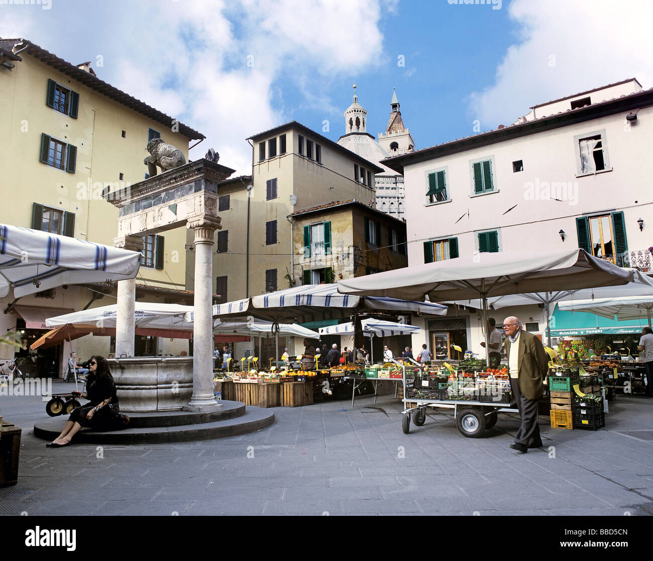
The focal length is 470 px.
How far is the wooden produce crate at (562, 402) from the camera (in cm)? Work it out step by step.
Endpoints: (550, 400), (571, 400)
True span ≈ 33.1 cm
Span in pixels = 571 − 550 = 21 px
Distance = focal length × true span / span in pixels = 470 × 33.1 / 21 = 740.8 cm
